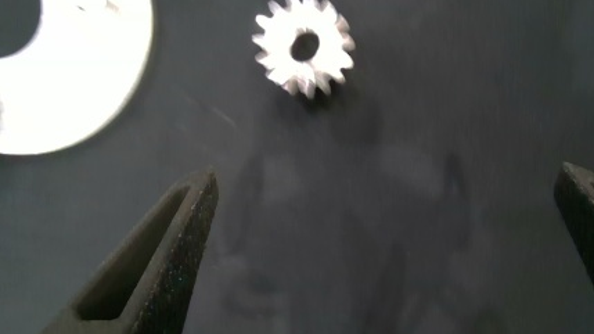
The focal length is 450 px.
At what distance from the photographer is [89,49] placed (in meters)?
0.226

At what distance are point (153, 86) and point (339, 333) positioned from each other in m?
0.162

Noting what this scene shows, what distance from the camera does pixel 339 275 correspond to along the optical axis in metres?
0.240

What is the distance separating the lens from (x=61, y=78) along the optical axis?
22.9 cm

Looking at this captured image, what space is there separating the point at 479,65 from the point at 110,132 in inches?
7.37

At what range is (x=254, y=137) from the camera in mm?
232

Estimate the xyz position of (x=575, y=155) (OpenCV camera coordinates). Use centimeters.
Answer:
(14.6, -0.6, 22.0)

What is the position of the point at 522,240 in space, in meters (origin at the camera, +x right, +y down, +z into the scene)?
(0.123, 0.040, 0.229)

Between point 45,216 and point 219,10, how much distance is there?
0.139 metres

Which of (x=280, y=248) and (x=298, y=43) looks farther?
(x=280, y=248)

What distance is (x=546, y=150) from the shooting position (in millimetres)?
221

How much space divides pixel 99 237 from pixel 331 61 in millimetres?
151

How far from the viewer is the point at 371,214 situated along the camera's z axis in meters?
0.233

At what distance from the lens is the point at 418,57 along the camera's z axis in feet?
0.722

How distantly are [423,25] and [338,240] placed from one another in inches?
4.57

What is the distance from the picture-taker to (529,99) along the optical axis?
21.8cm

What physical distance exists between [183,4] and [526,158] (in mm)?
187

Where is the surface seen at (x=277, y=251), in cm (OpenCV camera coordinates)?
(-1.0, 4.5, 24.0)

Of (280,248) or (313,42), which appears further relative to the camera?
(280,248)

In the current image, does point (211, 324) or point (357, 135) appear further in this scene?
point (211, 324)

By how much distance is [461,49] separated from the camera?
218 mm
